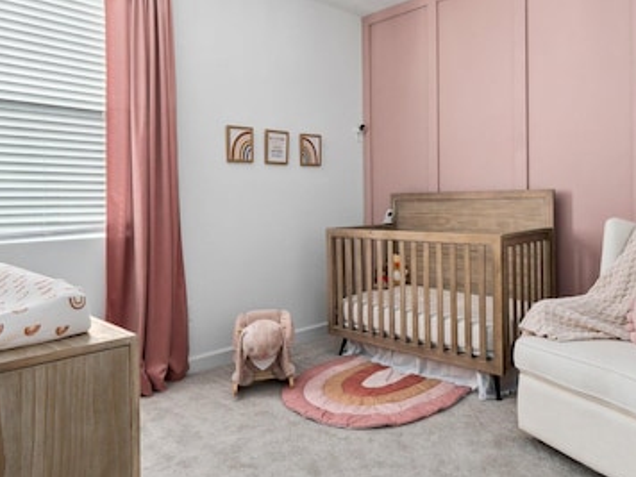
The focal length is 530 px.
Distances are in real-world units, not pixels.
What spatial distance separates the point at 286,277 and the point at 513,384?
5.67 feet

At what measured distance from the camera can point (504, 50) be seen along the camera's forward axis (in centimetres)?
320

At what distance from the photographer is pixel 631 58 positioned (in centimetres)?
258

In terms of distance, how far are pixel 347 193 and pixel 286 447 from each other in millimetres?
2292

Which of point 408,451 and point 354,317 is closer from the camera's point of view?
point 408,451

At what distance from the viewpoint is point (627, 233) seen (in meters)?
2.34

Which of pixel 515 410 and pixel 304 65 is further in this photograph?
pixel 304 65

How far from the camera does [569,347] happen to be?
1.91 metres

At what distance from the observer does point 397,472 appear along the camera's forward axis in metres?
1.98

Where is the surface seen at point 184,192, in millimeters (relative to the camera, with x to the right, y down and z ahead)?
(-763, -286, 3285)

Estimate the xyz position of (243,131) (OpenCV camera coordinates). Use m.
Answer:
(-0.46, -0.70, 3.50)

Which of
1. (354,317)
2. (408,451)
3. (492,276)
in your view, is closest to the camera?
(408,451)

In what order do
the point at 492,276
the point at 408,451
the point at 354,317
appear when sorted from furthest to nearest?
the point at 354,317
the point at 492,276
the point at 408,451

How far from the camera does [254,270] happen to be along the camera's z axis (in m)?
3.64

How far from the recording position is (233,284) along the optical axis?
139 inches

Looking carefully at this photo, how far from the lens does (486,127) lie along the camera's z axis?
11.0ft

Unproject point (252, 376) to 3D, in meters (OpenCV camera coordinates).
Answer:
(-0.32, 0.72, 2.93)

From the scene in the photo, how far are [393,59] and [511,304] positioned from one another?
2.21m

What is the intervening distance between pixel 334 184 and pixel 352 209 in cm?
28

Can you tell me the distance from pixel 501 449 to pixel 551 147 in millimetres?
1804

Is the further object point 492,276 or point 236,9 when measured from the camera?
point 236,9

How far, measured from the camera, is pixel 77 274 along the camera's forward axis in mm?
2942

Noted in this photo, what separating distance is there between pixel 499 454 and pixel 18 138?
8.59 feet
